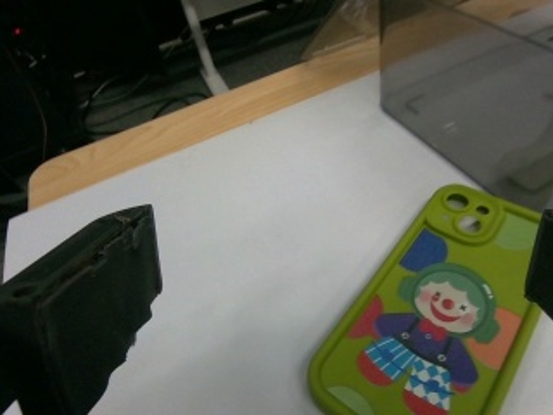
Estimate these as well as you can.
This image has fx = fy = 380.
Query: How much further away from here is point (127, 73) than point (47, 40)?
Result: 32.5 cm
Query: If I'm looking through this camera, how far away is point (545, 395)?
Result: 15.2 cm
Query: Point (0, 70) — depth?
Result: 107.0 cm
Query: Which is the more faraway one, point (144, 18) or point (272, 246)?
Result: point (144, 18)
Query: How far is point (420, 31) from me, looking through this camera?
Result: 21.8 cm
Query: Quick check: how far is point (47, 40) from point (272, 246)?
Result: 159.4 cm
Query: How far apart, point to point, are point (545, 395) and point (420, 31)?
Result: 20.0 cm
